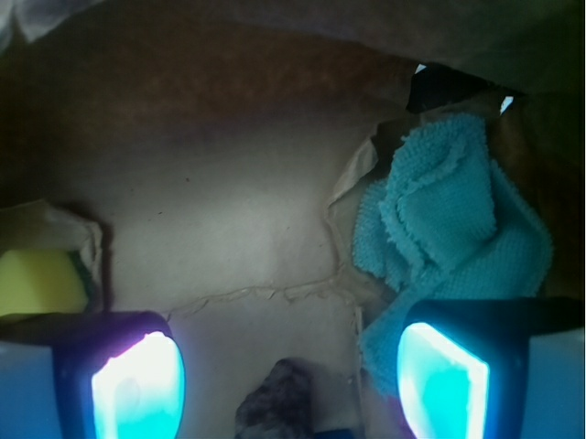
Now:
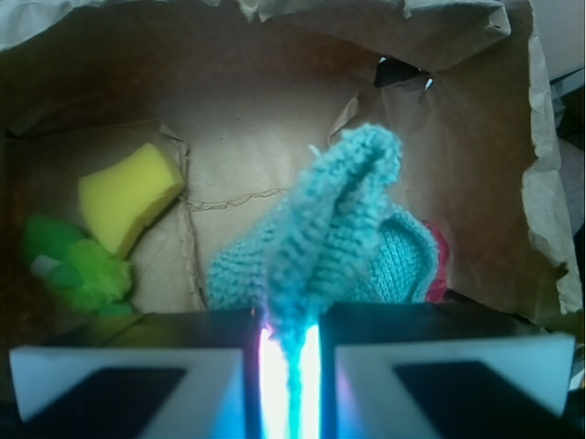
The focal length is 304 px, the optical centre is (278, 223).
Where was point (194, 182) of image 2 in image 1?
[119, 283]
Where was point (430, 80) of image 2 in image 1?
[509, 100]
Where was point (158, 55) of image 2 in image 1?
[31, 101]
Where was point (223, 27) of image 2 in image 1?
[117, 43]
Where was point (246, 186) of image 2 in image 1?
[200, 285]
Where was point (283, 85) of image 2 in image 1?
[256, 122]
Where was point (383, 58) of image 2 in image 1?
[421, 67]
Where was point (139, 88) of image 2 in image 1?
[31, 148]
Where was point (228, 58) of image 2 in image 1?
[151, 90]
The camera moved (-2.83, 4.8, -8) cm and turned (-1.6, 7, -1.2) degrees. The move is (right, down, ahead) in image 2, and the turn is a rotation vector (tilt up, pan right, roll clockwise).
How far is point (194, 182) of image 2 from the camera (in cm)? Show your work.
In image 1: (119, 283)
Lens distortion: small
With the camera's turn undone = (119, 283) rotated by (1.6, -7, 1.2) degrees = (68, 274)
Disparity in x = 68 - 194 = -126 px
Pixels from centre = 68 - 278 = -210 px
Depth = (focal length * move right - pixels from centre * move ahead) / disparity = (304 * (-2.83) - (-210) * (-8)) / (-126) = (-860.32 - 1680) / (-126) = -2540.32 / (-126) = 20.2 cm
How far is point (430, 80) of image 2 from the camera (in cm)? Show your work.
In image 1: (509, 100)
Lens distortion: too large to triangulate
Depth ≈ 18.8 cm
